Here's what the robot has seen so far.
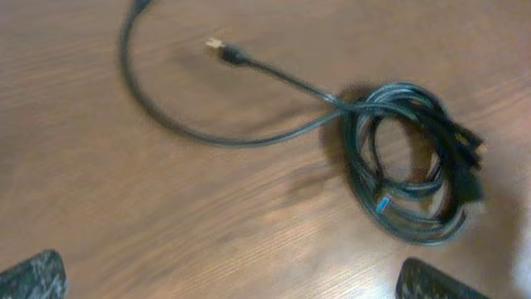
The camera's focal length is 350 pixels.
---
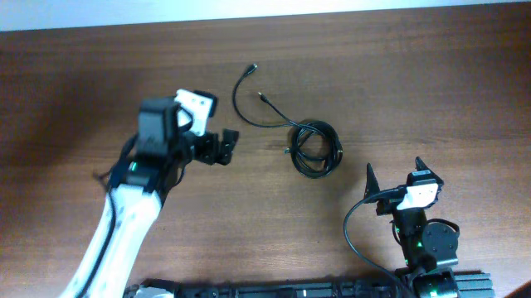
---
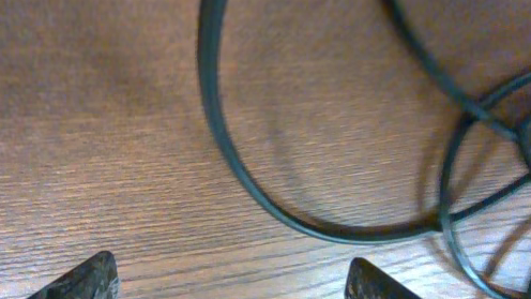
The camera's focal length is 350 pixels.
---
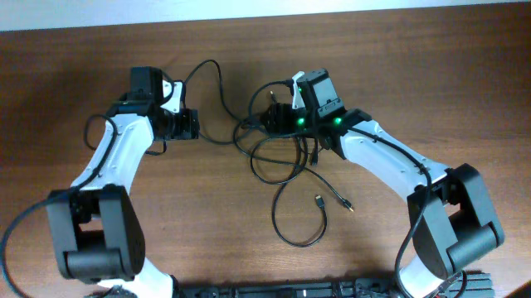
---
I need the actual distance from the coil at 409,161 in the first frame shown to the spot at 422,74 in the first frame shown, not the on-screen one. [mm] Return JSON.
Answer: {"answer_mm": 108}
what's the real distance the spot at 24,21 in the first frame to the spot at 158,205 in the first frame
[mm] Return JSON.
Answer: {"answer_mm": 207}
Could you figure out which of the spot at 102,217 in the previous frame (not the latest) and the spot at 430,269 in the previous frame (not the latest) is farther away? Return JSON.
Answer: {"answer": "spot at 430,269 in the previous frame (not the latest)"}
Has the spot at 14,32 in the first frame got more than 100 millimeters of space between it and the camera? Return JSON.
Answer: {"answer": true}
